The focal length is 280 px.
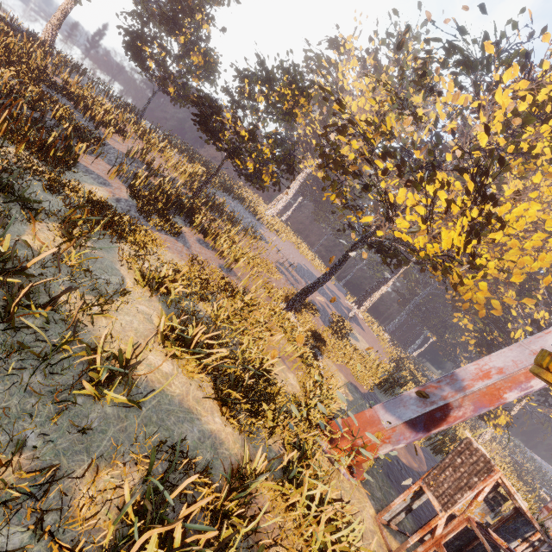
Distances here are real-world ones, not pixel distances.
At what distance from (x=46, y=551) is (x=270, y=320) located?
12525 mm

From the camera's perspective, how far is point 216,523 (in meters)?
4.90

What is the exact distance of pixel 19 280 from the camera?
5477mm

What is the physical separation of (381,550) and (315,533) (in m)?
4.48

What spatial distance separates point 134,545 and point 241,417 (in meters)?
3.47

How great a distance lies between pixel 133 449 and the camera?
493cm

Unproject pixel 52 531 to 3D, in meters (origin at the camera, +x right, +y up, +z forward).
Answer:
(-2.79, -3.19, 3.44)

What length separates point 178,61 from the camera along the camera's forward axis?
76.5 feet

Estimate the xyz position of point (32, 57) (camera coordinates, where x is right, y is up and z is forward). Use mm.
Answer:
(-16649, 14940, 18859)

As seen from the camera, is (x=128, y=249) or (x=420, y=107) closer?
(x=128, y=249)

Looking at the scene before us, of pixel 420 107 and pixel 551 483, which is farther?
pixel 551 483

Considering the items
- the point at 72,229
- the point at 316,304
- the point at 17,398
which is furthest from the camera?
the point at 316,304

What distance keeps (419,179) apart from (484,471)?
10715mm

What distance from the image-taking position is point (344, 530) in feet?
20.3

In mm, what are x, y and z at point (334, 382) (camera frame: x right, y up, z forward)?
(2978, -5448, 14117)

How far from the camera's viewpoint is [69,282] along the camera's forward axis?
697 cm

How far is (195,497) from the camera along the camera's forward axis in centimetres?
493

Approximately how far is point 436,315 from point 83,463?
233 feet

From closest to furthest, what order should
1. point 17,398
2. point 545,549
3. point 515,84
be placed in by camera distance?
point 17,398, point 515,84, point 545,549

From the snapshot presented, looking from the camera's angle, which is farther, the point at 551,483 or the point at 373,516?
the point at 551,483

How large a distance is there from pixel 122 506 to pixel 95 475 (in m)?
0.62

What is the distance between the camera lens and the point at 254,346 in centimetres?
1111

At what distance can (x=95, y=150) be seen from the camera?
49.5 ft
